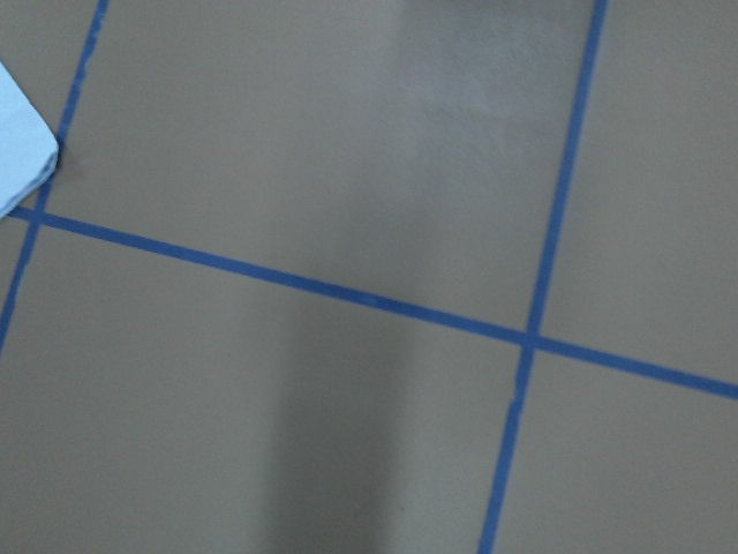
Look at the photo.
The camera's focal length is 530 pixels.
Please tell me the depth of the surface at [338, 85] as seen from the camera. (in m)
About 0.42 m.
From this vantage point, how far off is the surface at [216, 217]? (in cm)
The surface at [216, 217] sits about 42 cm away.
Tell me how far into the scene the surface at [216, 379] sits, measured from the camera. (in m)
Maybe 0.40 m.
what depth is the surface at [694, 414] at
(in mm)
374 mm from the camera.
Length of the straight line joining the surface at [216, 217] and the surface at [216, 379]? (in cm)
Somewhere around 12 cm.
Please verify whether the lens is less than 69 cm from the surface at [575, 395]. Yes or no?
yes
